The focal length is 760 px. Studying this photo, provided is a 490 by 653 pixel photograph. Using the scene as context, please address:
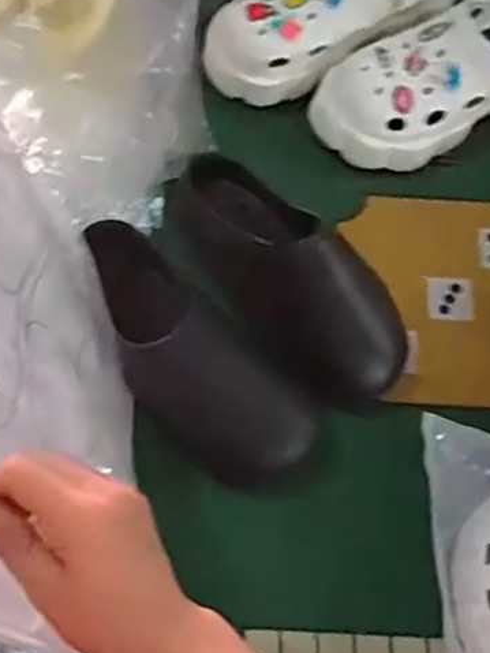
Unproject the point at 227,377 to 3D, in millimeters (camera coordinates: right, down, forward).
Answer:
(-16, 43, 621)

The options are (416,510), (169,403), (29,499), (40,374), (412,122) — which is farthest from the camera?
(412,122)

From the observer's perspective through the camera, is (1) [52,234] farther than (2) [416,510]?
No

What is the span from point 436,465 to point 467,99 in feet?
1.168

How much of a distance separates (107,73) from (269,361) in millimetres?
314

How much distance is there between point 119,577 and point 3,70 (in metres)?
0.608

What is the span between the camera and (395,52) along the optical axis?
2.526 ft

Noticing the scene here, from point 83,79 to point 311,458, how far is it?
1.342 ft

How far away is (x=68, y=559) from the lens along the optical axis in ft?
1.004

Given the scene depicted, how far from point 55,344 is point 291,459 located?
241 mm

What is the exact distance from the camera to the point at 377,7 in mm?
771

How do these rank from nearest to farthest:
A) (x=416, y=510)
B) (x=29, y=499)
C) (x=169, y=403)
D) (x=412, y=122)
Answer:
(x=29, y=499) → (x=169, y=403) → (x=416, y=510) → (x=412, y=122)

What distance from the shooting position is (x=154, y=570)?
1.053ft

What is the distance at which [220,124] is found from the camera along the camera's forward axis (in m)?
0.823

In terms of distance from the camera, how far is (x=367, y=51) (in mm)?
775

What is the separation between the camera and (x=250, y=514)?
2.060ft

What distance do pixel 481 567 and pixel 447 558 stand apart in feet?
0.123

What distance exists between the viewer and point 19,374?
0.445 meters

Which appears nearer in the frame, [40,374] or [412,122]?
[40,374]

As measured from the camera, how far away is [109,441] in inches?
20.49

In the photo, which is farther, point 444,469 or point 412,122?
point 412,122

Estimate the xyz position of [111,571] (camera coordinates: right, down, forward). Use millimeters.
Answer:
(-57, 104, 311)

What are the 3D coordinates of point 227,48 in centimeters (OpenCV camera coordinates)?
(-2.1, -27.7, 78.4)
